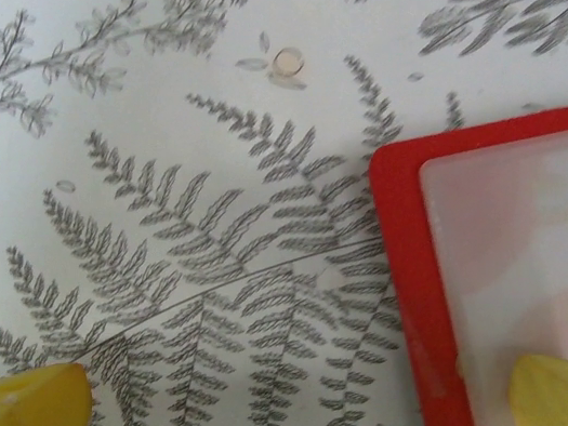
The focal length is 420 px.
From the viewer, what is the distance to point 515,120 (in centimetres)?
10.2

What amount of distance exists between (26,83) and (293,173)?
0.078 metres

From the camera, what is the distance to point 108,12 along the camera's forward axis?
117 mm

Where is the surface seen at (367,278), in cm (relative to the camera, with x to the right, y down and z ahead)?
(2.1, 1.7, 10.7)

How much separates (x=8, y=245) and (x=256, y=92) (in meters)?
0.079

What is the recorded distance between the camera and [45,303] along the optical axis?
11.2 cm

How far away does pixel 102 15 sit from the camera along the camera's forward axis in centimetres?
11.7

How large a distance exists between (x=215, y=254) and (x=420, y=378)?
0.060 m

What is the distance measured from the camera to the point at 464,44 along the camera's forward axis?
0.362 ft

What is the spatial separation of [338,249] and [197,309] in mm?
40

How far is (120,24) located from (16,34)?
0.097 ft

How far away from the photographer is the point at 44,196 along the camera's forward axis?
0.114 m

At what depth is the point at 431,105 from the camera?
0.110m

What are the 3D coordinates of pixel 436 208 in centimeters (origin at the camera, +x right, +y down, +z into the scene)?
(3.8, -0.1, 10.3)

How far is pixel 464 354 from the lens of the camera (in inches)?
3.98

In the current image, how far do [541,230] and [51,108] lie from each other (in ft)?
0.434

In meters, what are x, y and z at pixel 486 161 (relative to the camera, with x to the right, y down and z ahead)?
(0.050, -0.013, 0.103)

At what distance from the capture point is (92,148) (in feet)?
0.376
